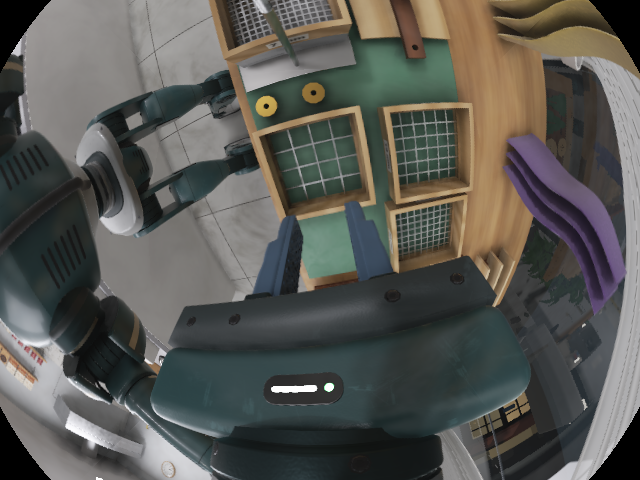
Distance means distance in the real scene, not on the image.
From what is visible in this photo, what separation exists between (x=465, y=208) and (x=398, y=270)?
0.579 feet

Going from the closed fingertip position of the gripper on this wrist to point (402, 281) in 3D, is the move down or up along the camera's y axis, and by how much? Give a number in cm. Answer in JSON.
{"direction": "down", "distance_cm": 2.6}

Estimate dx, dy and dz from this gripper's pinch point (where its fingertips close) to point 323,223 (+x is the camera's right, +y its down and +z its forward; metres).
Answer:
(0.004, -0.017, 0.244)

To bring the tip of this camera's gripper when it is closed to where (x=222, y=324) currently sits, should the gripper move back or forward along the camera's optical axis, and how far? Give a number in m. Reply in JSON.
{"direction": "back", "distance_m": 0.088}

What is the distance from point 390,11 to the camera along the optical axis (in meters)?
0.177

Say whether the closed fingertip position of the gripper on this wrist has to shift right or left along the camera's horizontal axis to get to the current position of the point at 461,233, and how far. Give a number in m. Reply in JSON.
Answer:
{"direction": "right", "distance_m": 0.270}

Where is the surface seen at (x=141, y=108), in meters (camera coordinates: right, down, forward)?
(-0.499, -0.367, 0.381)

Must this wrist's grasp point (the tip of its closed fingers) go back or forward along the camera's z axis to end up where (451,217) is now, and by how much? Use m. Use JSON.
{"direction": "forward", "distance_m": 0.224}

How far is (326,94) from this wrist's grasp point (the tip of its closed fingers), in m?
0.234

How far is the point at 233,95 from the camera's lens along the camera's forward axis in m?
0.583

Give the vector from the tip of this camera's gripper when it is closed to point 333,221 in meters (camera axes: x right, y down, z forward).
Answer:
(0.023, -0.020, 0.242)

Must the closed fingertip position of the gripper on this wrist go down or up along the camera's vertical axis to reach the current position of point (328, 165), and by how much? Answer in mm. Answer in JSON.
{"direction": "up", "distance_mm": 106}

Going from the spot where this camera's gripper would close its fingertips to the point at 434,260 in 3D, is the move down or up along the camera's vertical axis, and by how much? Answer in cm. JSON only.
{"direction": "down", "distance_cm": 5.6}

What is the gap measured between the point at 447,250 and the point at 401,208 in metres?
0.182

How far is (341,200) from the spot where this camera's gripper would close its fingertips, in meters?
0.204

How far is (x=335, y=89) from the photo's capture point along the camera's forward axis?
0.267m

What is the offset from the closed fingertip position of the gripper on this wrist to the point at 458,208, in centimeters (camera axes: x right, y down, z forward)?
(25.6, -4.5, 19.4)

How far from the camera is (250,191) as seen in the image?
125.4 cm

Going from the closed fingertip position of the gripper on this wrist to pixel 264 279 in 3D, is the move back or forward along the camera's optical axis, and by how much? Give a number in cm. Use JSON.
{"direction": "back", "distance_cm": 5.4}

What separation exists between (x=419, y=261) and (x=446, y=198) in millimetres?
150
